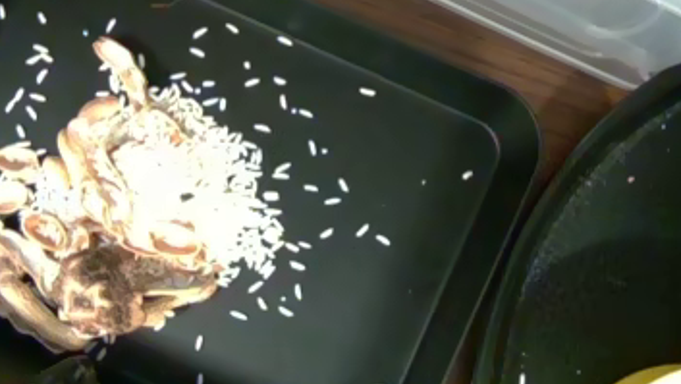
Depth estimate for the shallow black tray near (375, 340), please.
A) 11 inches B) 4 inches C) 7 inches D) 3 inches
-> A) 11 inches
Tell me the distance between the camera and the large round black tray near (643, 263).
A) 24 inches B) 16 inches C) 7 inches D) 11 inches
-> D) 11 inches
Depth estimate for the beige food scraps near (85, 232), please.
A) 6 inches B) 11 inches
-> B) 11 inches
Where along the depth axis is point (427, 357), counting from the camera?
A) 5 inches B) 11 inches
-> B) 11 inches
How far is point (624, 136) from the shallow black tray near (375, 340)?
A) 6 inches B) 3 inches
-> A) 6 inches
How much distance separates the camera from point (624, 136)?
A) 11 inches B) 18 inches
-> A) 11 inches
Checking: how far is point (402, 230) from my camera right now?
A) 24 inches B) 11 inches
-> B) 11 inches
